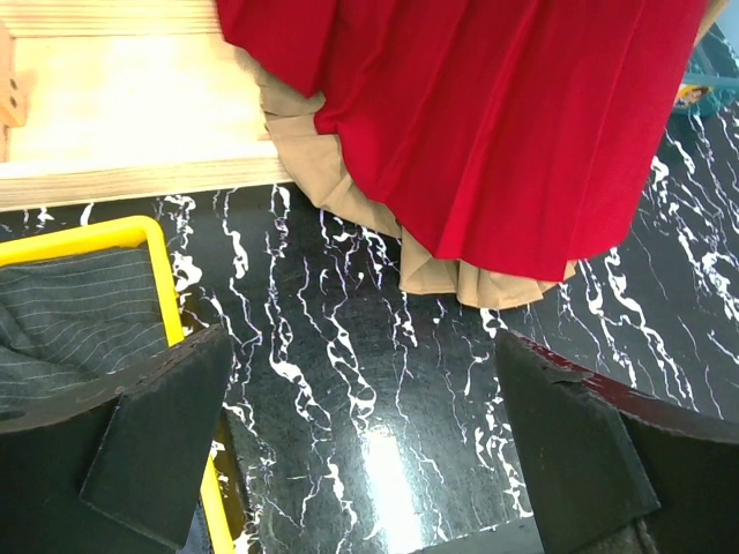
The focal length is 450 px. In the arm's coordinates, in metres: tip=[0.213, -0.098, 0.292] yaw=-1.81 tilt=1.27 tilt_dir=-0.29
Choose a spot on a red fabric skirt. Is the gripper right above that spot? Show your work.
Red fabric skirt: at (501, 124)
Where the gripper would land: (317, 422)
Offset right in the picture: about 0.103 m
Offset up in the picture: about 0.175 m
Picture right, in the arm's axes = (cos(yaw), sin(yaw)) = (cos(-1.81), sin(-1.81)) = (-0.237, -0.972)
Picture up, in the arm's axes = (-sin(yaw), cos(yaw)) = (0.972, -0.237)
Move = offset right * picture right + offset up * picture up = 0.103 * (-0.237, -0.972) + 0.175 * (0.972, -0.237) = (0.146, -0.142) m
Goal = tip + move = (0.213, -0.098) + (0.146, -0.142) = (0.359, -0.240) m
Distance to move = sqrt(0.146^2 + (-0.142)^2) = 0.204 m
Lined up (within 0.02 m)? 0.204 >= 0.02, so no
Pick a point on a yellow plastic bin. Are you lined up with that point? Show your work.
Yellow plastic bin: at (127, 231)
Where the gripper would land: (317, 422)
Offset right in the picture: about -0.174 m
Offset up in the picture: about 0.147 m
Picture right, in the arm's axes = (cos(yaw), sin(yaw)) = (cos(-1.81), sin(-1.81)) = (-0.237, -0.972)
Picture up, in the arm's axes = (-sin(yaw), cos(yaw)) = (0.972, -0.237)
Move = offset right * picture right + offset up * picture up = -0.174 * (-0.237, -0.972) + 0.147 * (0.972, -0.237) = (0.184, 0.134) m
Goal = tip + move = (0.213, -0.098) + (0.184, 0.134) = (0.397, 0.036) m
Distance to move = sqrt(0.184^2 + 0.134^2) = 0.228 m
Lined up (within 0.02 m)? 0.228 >= 0.02, so no
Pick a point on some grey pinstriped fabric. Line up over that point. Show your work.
Grey pinstriped fabric: at (81, 316)
Where the gripper would land: (317, 422)
Offset right in the picture: about -0.205 m
Offset up in the picture: about 0.078 m
Picture right, in the arm's axes = (cos(yaw), sin(yaw)) = (cos(-1.81), sin(-1.81)) = (-0.237, -0.972)
Picture up, in the arm's axes = (-sin(yaw), cos(yaw)) = (0.972, -0.237)
Move = offset right * picture right + offset up * picture up = -0.205 * (-0.237, -0.972) + 0.078 * (0.972, -0.237) = (0.124, 0.181) m
Goal = tip + move = (0.213, -0.098) + (0.124, 0.181) = (0.337, 0.083) m
Distance to move = sqrt(0.124^2 + 0.181^2) = 0.219 m
Already lined up (within 0.02 m)? 0.219 >= 0.02, so no
